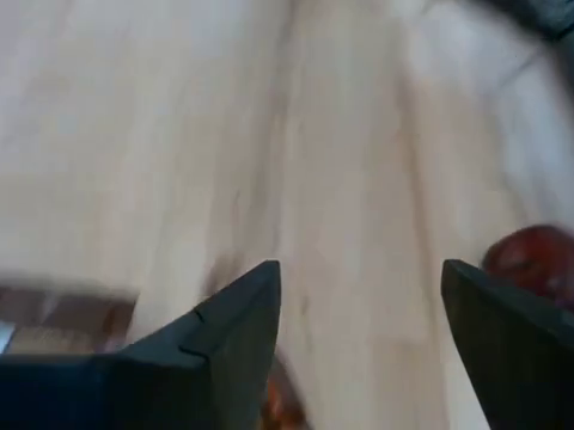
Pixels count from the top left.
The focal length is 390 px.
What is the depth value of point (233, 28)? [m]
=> 0.266
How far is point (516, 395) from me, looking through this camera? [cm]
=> 6.8
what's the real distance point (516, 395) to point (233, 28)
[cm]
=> 26.6
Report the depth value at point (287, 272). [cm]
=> 19.9
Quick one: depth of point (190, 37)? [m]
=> 0.245
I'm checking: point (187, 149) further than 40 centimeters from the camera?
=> No
